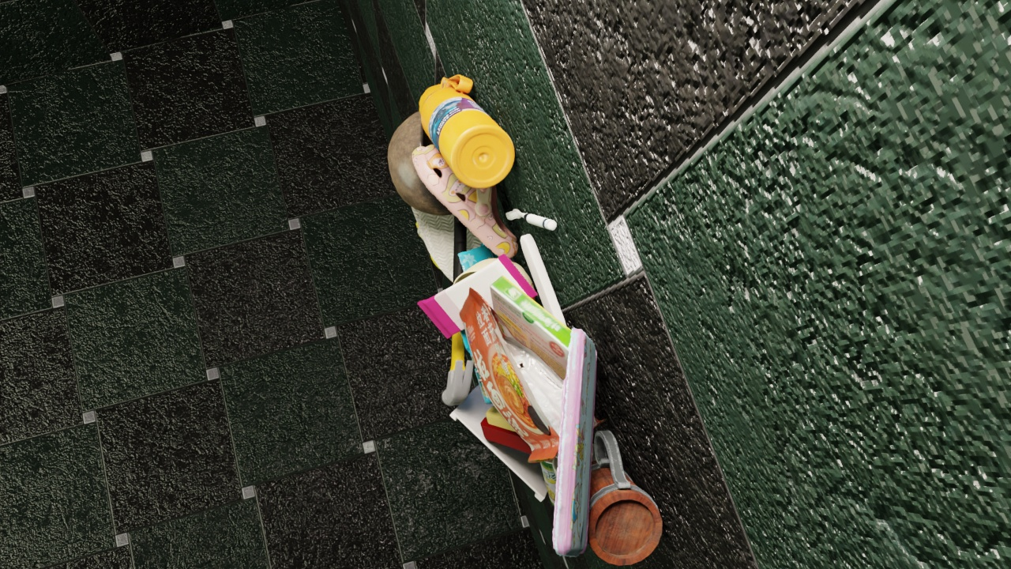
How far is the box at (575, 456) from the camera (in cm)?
73.5
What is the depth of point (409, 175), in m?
1.073
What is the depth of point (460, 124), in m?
0.877
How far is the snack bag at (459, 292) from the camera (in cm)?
97.9
